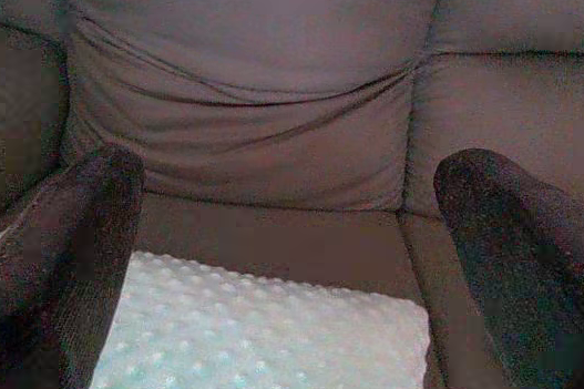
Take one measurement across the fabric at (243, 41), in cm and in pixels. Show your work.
Physical size ≈ 47.6 cm
Endpoints: (68, 41), (422, 41)
Size in pixels = 422 - 68 = 354 px
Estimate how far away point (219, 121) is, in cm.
58.6
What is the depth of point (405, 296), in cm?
51.5
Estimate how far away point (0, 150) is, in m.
0.548
